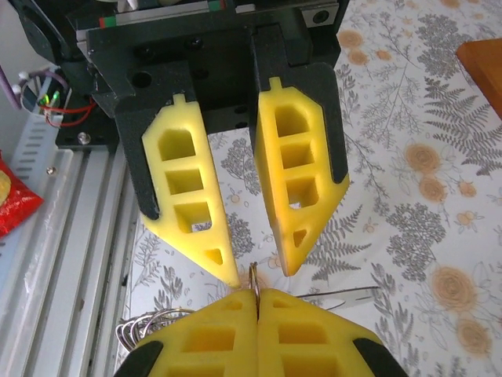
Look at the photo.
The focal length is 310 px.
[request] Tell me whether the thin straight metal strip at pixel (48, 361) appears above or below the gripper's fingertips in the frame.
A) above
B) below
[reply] B
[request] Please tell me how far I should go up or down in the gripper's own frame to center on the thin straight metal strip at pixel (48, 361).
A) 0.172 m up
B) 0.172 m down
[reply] B
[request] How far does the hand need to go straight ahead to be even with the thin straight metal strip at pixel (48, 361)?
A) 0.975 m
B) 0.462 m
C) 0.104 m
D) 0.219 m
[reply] C
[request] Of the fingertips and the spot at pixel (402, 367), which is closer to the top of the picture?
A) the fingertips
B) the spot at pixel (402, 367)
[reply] A
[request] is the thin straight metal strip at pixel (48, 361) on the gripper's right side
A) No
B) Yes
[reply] A
